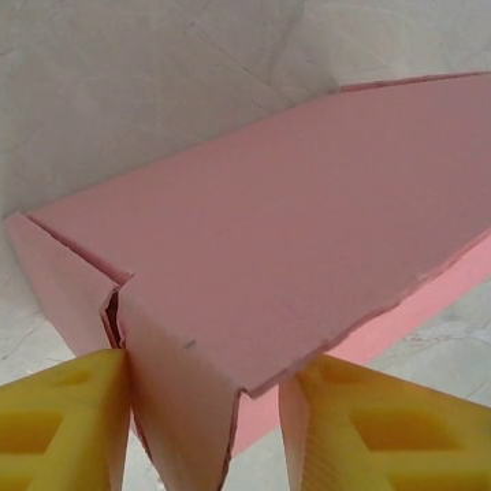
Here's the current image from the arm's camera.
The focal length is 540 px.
**What is the remaining forward travel for the fingers to reach the paper box at (324,227)?
[1] 0.034 meters
[2] 0.020 meters**
[2] 0.020 meters

**So is the paper box at (324,227) left of the fingers, or right of them?
[1] right
[2] left**
[1] right

**Is it an upward or downward move in the gripper's image to point at the paper box at (324,227)?
[1] down
[2] up**
[2] up

